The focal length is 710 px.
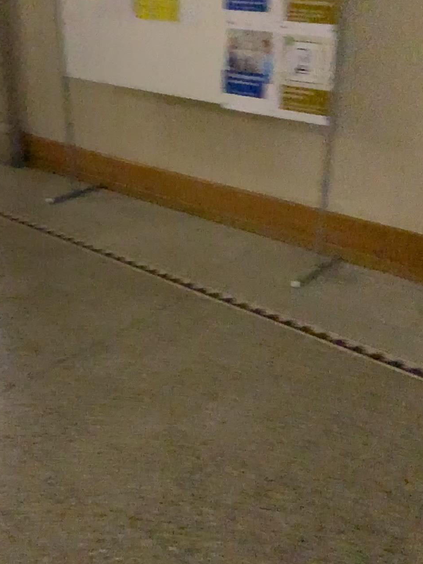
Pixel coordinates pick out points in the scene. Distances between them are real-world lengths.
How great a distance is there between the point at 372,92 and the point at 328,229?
734mm

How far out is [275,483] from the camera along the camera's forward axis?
2.13 m

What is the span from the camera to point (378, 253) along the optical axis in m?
3.50

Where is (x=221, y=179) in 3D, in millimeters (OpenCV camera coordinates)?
(58, -591, 4075)

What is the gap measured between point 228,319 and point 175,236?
3.34ft

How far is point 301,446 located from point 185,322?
2.98 feet

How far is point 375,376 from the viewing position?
2.64m

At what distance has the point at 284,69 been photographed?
10.7 ft

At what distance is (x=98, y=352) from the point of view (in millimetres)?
2785

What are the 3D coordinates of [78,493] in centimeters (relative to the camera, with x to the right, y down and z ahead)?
(-39, 62, 207)

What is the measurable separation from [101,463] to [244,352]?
82cm

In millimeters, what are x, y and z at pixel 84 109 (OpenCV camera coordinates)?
(-840, -1145, 4665)

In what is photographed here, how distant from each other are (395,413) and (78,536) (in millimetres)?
1148

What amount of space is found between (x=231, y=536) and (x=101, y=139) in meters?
3.26

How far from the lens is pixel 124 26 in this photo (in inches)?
150

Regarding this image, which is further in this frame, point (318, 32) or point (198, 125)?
point (198, 125)

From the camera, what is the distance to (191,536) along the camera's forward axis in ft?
6.32

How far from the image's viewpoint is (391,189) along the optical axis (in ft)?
11.1

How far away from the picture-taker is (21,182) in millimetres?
4795
